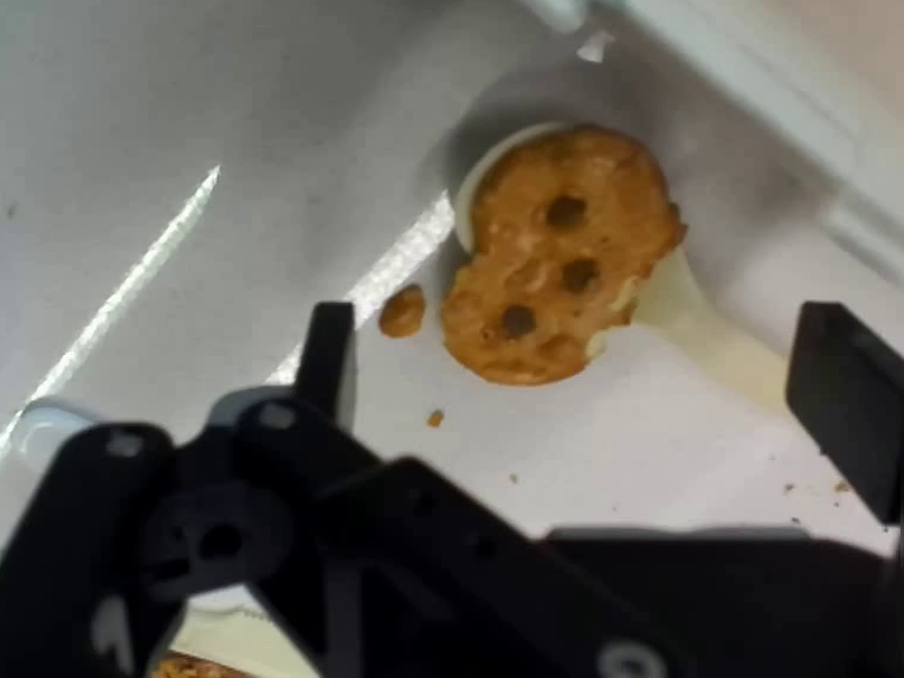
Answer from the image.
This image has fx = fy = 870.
The estimate for the length of the cookie is 6cm.
From the lens, the cookie is about 17cm away.
By my estimate, the pale spoon is 19cm from the camera.
